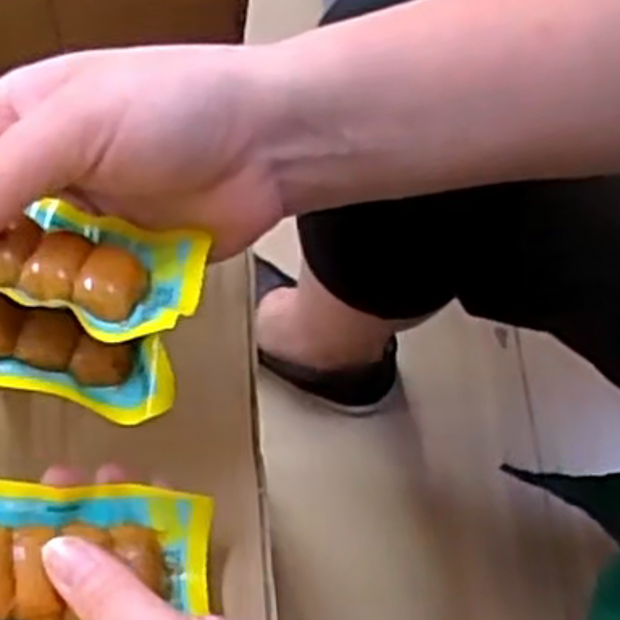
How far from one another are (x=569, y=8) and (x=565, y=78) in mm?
21

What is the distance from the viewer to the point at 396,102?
313 mm

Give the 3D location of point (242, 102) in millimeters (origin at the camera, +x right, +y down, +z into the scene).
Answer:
(-19, -57, 290)

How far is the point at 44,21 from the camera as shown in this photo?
0.372 meters

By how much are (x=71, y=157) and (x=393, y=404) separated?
598 mm

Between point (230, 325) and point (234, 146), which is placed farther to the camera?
point (230, 325)

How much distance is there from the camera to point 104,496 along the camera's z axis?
316 mm

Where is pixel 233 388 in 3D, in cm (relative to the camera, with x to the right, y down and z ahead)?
(-2.8, 2.8, 36.6)

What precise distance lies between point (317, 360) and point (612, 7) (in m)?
0.473

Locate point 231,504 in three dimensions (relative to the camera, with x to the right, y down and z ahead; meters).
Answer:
(-0.028, 0.068, 0.351)

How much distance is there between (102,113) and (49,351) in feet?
0.240

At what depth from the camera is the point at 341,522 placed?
80.9 centimetres

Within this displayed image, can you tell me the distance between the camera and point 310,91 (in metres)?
0.300

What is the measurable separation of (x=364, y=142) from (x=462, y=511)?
0.562 m

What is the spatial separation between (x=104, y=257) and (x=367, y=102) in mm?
90

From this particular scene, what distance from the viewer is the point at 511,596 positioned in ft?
2.614

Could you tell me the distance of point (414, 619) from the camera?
783mm

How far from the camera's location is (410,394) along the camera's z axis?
0.850 m

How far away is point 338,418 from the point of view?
0.836 meters
